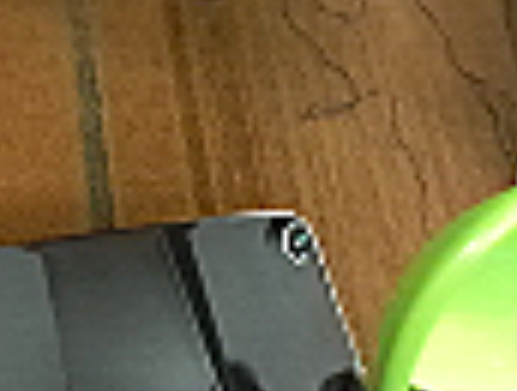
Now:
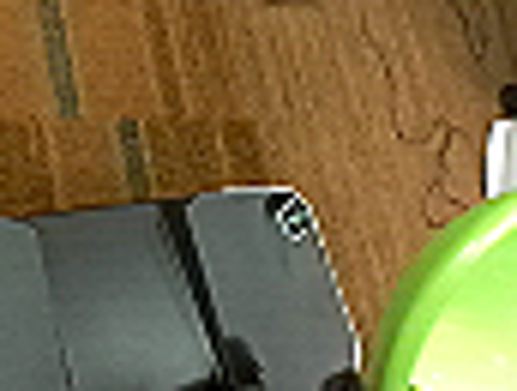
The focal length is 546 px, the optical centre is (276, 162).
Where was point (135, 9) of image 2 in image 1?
[176, 134]
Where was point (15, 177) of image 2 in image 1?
hidden
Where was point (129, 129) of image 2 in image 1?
hidden
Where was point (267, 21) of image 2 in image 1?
[303, 135]
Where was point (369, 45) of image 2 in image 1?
[400, 148]
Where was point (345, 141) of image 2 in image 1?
[377, 254]
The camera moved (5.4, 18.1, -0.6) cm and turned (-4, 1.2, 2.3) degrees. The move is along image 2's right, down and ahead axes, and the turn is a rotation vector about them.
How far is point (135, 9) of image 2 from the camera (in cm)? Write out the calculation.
Match in image 1: (176, 134)
Lens distortion: small
With the camera's turn undone = (176, 134) rotated by (4, -1.2, -2.3) degrees = (162, 100)
Shift in y = 100 - 9 = 91 px
Pixels from centre = 100 - 162 = -62 px
Depth = (focal length * move down - pixels from centre * move ahead) / shift = (546 * 18.1 - (-62) * (-0.6)) / 91 = (9882.6 - 37.2) / 91 = 9845.4 / 91 = 108.2 cm
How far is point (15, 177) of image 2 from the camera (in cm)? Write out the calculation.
Match in image 1: hidden, so can't triangulate
Estimated depth: about 83.9 cm
